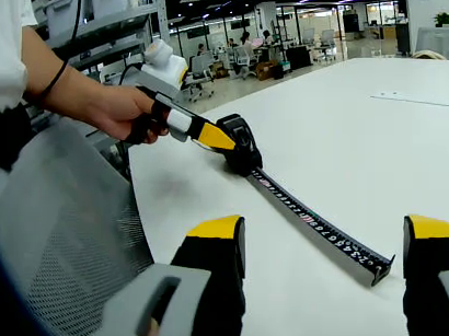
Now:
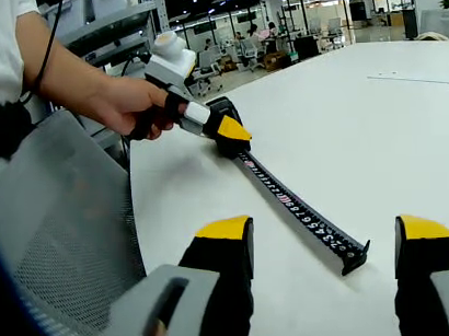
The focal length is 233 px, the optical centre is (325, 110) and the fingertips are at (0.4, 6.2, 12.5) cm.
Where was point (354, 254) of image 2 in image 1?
[381, 267]
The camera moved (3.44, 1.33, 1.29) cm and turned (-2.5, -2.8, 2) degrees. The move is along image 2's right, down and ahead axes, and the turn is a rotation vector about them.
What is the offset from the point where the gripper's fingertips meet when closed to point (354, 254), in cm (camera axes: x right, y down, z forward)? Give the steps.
Same point in image 1: (381, 267)
Lens distortion: too large to triangulate
Depth ≈ 14.1 cm
Right of the camera ≈ 2.0 cm
Down from the camera ≈ 10.2 cm
From the fingertips = (right, down, depth) - fingertips = (2.0, 10.2, 14.1) - (0.4, 6.2, 12.5) = (1.6, 4.0, 1.6) cm
Between the fingers? no
